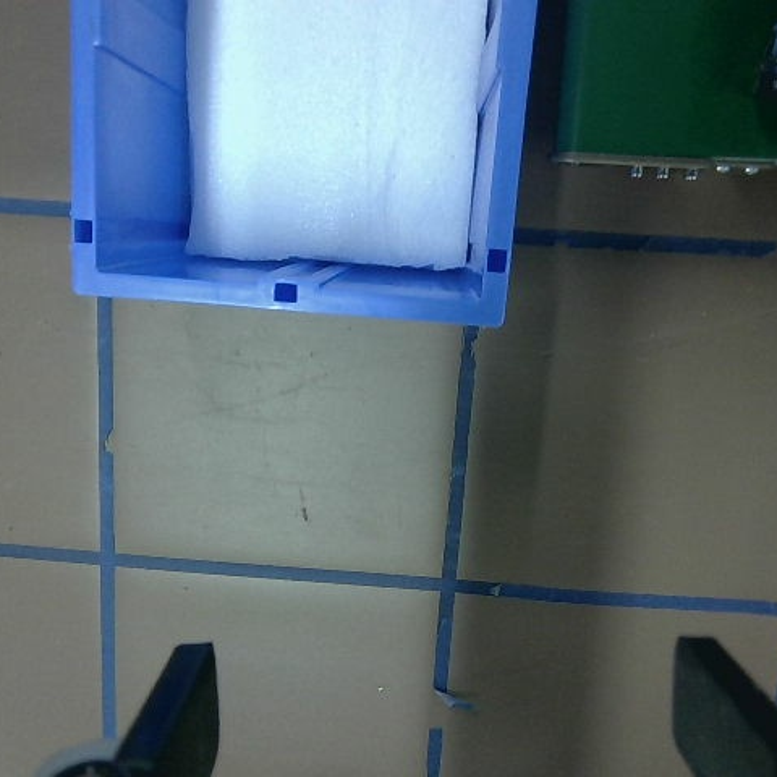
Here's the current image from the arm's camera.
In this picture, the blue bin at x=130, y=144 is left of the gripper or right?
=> Left.
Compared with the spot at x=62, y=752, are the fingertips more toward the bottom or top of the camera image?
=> Top.
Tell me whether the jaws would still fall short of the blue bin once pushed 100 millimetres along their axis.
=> Yes.
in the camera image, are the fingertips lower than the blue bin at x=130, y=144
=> Yes.
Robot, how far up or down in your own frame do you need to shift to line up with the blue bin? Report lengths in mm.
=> 154 millimetres up.
